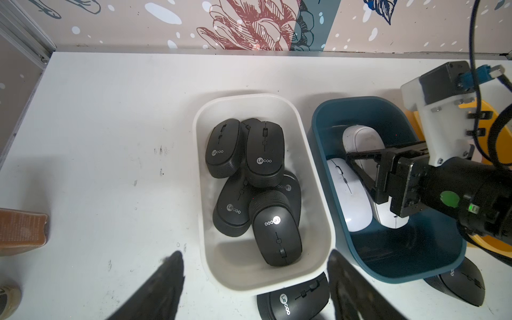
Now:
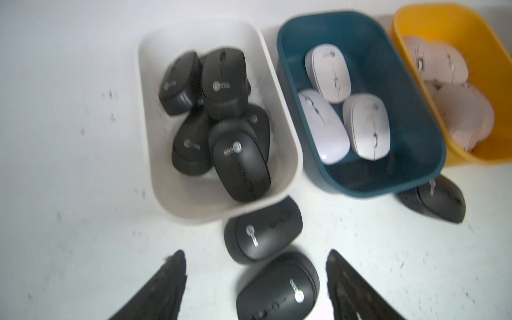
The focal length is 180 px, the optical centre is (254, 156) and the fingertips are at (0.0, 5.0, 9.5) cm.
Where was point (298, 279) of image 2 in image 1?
out of view
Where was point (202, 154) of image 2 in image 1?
[241, 217]
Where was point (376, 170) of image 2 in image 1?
[397, 241]
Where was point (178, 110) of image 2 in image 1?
[222, 174]
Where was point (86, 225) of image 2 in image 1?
[132, 274]
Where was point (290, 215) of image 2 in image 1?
[318, 284]
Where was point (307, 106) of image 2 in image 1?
[336, 175]
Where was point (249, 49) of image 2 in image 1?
[286, 124]
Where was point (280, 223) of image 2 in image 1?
[309, 292]
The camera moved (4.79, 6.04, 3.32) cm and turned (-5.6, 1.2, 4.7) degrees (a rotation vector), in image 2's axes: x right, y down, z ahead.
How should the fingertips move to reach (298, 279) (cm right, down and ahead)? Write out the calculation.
In image 1: out of view, so can't triangulate
Depth by eye ≈ 19.4 cm
Right of the camera ≈ 4.7 cm
Down from the camera ≈ 12.5 cm
Offset = (right, down, depth) − fingertips = (4.7, 12.5, 19.4) − (0.0, 5.0, 9.5) = (4.7, 7.5, 9.9) cm
Between the fingers? no
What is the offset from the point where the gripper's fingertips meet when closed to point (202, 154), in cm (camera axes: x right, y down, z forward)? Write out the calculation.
In image 1: (241, 217)
Lens distortion: small, but non-square pixels can throw off triangulation
Depth by eye ≈ 22.4 cm
Right of the camera = (x − centre x) × depth ÷ focal length = (202 − 254) × 22.4 ÷ 180 = -6.5 cm
Down from the camera = (y − centre y) × depth ÷ focal length = (154 − 156) × 22.4 ÷ 180 = -0.2 cm
Offset = (right, down, depth) − fingertips = (-6.5, -0.2, 22.4) − (0.0, 5.0, 9.5) = (-6.5, -5.2, 12.9) cm
Between the fingers? no
